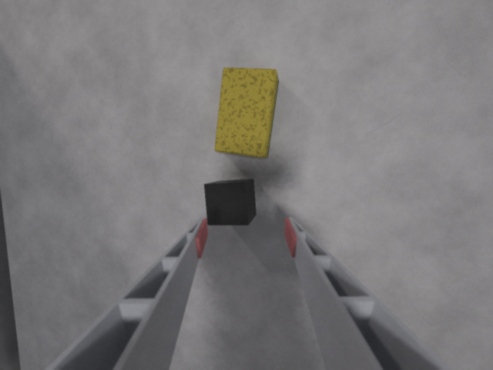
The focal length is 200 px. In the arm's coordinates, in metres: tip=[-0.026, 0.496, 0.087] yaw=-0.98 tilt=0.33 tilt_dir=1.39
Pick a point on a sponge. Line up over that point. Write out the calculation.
Sponge: pixel (246, 111)
Where the gripper would land: (267, 198)
Error right in the picture ≈ -0.021 m
Error up in the picture ≈ 0.105 m
Picture right, in the arm's axes = (cos(yaw), sin(yaw)) = (cos(-0.98), sin(-0.98)) = (0.557, -0.830)
Picture up, in the arm's axes = (-sin(yaw), cos(yaw)) = (0.830, 0.557)
Move = error right × picture right + error up × picture up = -0.021 × (0.557, -0.830) + 0.105 × (0.830, 0.557) = (0.075, 0.076) m
New position = tip + move = (-0.026, 0.496) + (0.075, 0.076) = (0.049, 0.572) m
Distance to move = √(0.075² + 0.076²) = 0.107 m
Lined up already (within 0.02 m)? 0.107 ≥ 0.02, so no
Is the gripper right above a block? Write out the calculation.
Block: pixel (230, 202)
Where the gripper would land: (267, 198)
Error right in the picture ≈ -0.035 m
Error up in the picture ≈ 0.003 m
Picture right, in the arm's axes = (cos(yaw), sin(yaw)) = (cos(-0.98), sin(-0.98)) = (0.557, -0.830)
Picture up, in the arm's axes = (-sin(yaw), cos(yaw)) = (0.830, 0.557)
Move = error right × picture right + error up × picture up = -0.035 × (0.557, -0.830) + 0.003 × (0.830, 0.557) = (-0.017, 0.031) m
New position = tip + move = (-0.026, 0.496) + (-0.017, 0.031) = (-0.043, 0.527) m
Distance to move = √((-0.017)² + 0.031²) = 0.035 m
Lined up (within 0.02 m)? 0.035 ≥ 0.02, so no
